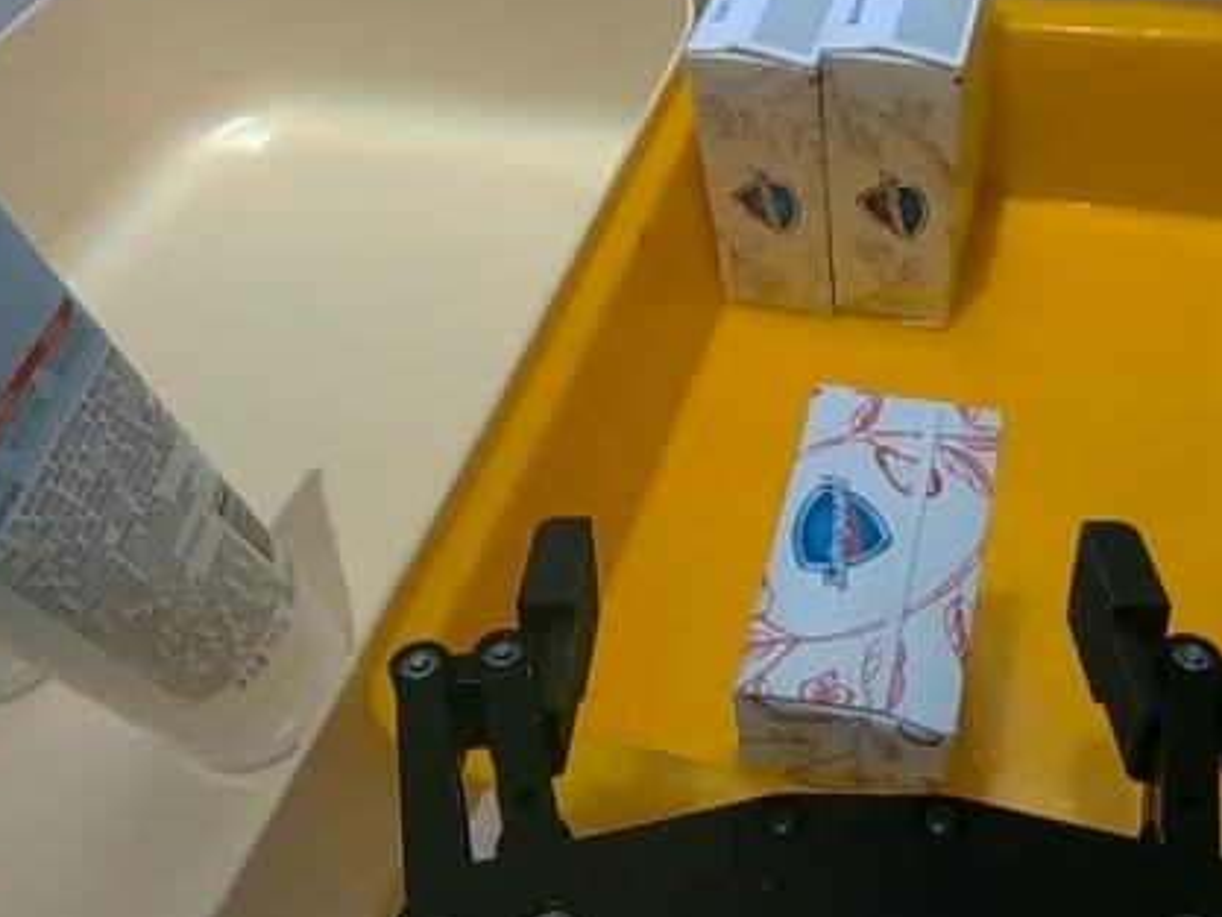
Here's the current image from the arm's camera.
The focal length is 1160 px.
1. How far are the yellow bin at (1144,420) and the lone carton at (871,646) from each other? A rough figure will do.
7 inches
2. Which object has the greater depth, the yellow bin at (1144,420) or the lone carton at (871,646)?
the yellow bin
